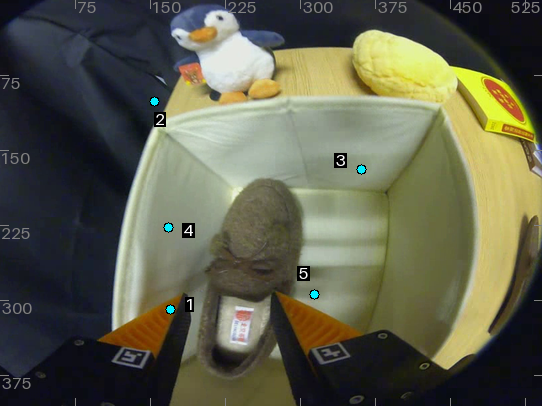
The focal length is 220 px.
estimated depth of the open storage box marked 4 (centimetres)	14.6
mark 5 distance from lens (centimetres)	22.6
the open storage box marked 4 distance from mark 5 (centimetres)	17.8
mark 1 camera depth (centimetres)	11.2
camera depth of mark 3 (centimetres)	18.4
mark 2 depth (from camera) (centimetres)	61.5
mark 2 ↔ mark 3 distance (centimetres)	74.6
